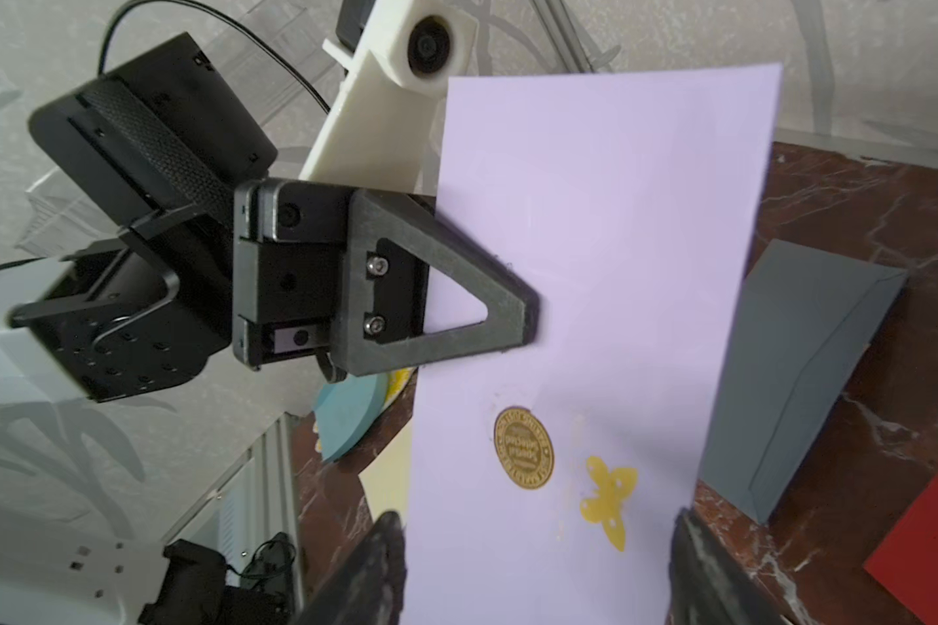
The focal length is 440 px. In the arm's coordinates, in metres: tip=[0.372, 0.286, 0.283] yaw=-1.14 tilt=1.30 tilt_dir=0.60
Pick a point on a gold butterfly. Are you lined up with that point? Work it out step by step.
Gold butterfly: pixel (616, 482)
Spot straight below the gripper: (623, 585)
Error right in the image ~ 0.008 m
Error up in the image ~ 0.018 m
Image right, in the arm's axes = (cos(yaw), sin(yaw)) = (cos(-1.14), sin(-1.14)) = (0.418, -0.909)
Image up, in the arm's axes = (-sin(yaw), cos(yaw)) = (0.909, 0.418)
Move = error right * image right + error up * image up = 0.008 * (0.418, -0.909) + 0.018 * (0.909, 0.418) = (0.020, 0.000) m
Target = tip + move = (0.372, 0.286) + (0.020, 0.000) = (0.392, 0.286) m
Distance to move = sqrt(0.020**2 + 0.000**2) = 0.02000 m
Lined up (within 0.02 m)? 0.02000 >= 0.02, so no
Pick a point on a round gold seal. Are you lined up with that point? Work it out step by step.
Round gold seal: pixel (524, 447)
Spot straight below the gripper: (623, 585)
Error right in the image ~ -0.022 m
Error up in the image ~ 0.034 m
Image right, in the arm's axes = (cos(yaw), sin(yaw)) = (cos(-1.14), sin(-1.14)) = (0.418, -0.909)
Image up, in the arm's axes = (-sin(yaw), cos(yaw)) = (0.909, 0.418)
Move = error right * image right + error up * image up = -0.022 * (0.418, -0.909) + 0.034 * (0.909, 0.418) = (0.022, 0.034) m
Target = tip + move = (0.372, 0.286) + (0.022, 0.034) = (0.394, 0.320) m
Distance to move = sqrt(0.022**2 + 0.034**2) = 0.040 m
Lined up (within 0.02 m)? 0.040 >= 0.02, so no
